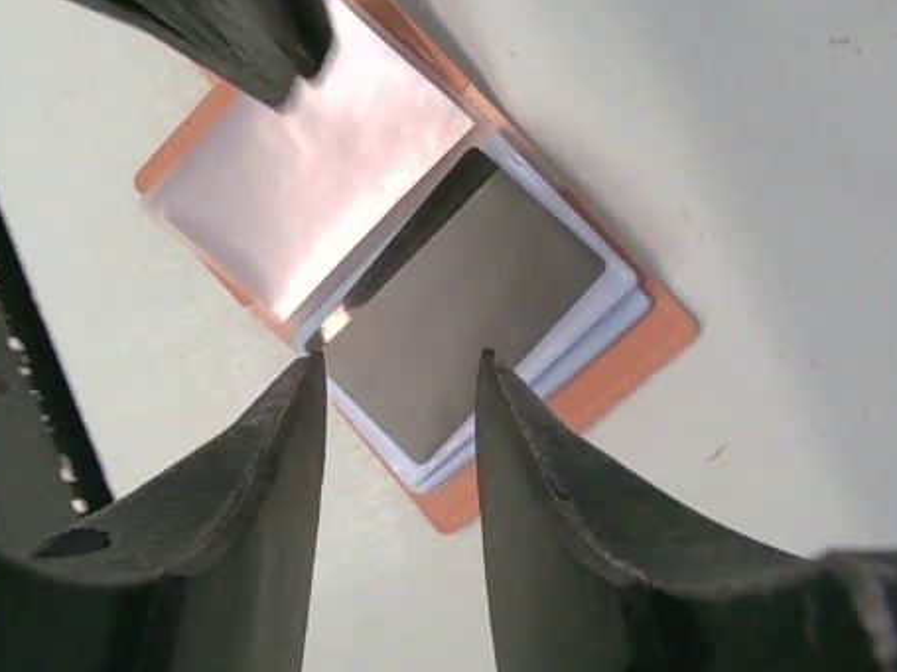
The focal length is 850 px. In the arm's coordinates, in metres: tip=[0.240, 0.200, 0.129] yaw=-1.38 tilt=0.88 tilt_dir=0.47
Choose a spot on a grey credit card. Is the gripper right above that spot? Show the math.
Grey credit card: at (483, 270)
Where the gripper would land: (516, 317)
Offset right in the picture ≈ -0.010 m
Offset up in the picture ≈ 0.014 m
Picture right, in the arm's axes = (cos(yaw), sin(yaw)) = (cos(-1.38), sin(-1.38)) = (0.190, -0.982)
Picture up, in the arm's axes = (-sin(yaw), cos(yaw)) = (0.982, 0.190)
Move = offset right × picture right + offset up × picture up = -0.010 × (0.190, -0.982) + 0.014 × (0.982, 0.190) = (0.012, 0.012) m
Target = tip + move = (0.240, 0.200) + (0.012, 0.012) = (0.252, 0.212) m
Length of the move = √(0.012² + 0.012²) = 0.017 m
Lined up (within 0.02 m)? 0.017 < 0.02, so yes
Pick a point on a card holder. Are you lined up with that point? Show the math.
Card holder: at (588, 373)
Where the gripper would land: (516, 317)
Offset right in the picture ≈ 0.019 m
Offset up in the picture ≈ -0.017 m
Picture right, in the arm's axes = (cos(yaw), sin(yaw)) = (cos(-1.38), sin(-1.38)) = (0.190, -0.982)
Picture up, in the arm's axes = (-sin(yaw), cos(yaw)) = (0.982, 0.190)
Move = offset right × picture right + offset up × picture up = 0.019 × (0.190, -0.982) + (-0.017) × (0.982, 0.190) = (-0.013, -0.022) m
Target = tip + move = (0.240, 0.200) + (-0.013, -0.022) = (0.227, 0.178) m
Length of the move = √((-0.013)² + (-0.022)²) = 0.026 m
Lined up (within 0.02 m)? 0.026 ≥ 0.02, so no
